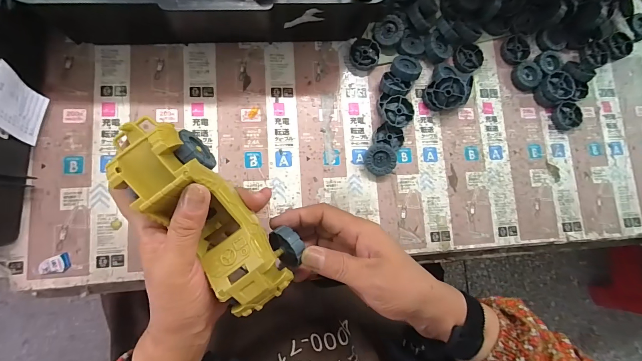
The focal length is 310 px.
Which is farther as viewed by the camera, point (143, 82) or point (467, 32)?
point (467, 32)

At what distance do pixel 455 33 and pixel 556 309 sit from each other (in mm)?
1124

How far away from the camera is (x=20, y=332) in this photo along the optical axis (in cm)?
93.7

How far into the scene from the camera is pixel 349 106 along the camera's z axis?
1.295ft

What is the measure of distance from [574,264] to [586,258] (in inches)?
1.55

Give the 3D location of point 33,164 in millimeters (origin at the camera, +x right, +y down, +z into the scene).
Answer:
(-308, -18, 329)

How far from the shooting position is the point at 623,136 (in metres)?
0.426

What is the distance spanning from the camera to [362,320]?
331 mm

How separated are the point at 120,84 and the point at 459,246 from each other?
1.497ft

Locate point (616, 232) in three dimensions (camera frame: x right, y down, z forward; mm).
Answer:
(397, 70, 411)

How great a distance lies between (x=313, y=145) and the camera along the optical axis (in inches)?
14.96

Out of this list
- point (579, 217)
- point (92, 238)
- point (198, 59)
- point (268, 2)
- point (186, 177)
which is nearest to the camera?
point (186, 177)

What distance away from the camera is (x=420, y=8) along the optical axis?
0.397 m

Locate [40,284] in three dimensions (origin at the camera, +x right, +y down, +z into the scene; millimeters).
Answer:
(-292, 107, 319)

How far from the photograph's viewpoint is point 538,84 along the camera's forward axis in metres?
0.423

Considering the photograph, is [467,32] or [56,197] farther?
[467,32]

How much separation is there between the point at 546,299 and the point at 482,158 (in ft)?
3.202

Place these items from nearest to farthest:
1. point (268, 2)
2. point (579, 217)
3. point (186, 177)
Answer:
point (186, 177)
point (268, 2)
point (579, 217)

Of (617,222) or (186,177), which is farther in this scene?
(617,222)

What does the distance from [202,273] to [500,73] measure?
0.456m

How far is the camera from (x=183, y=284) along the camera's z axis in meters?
0.224

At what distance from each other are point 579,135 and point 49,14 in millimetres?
669

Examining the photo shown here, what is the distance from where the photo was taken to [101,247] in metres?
0.331
